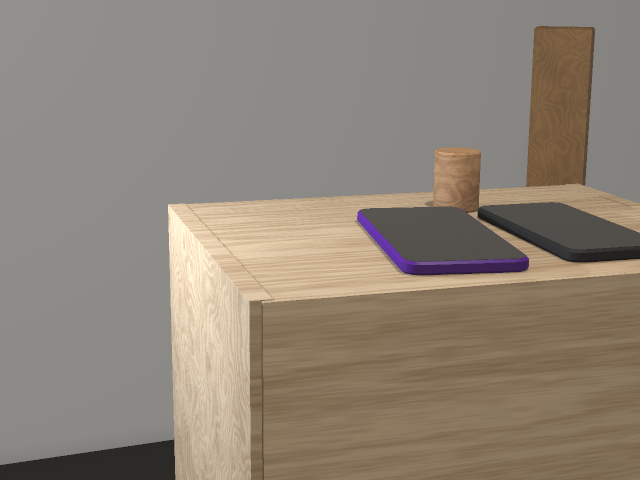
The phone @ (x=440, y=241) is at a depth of 25.9 inches.
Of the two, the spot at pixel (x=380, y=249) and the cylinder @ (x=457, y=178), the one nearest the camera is the spot at pixel (x=380, y=249).
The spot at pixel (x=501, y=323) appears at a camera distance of 23.6 inches.
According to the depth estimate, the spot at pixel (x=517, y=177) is 145.4 inches from the camera.
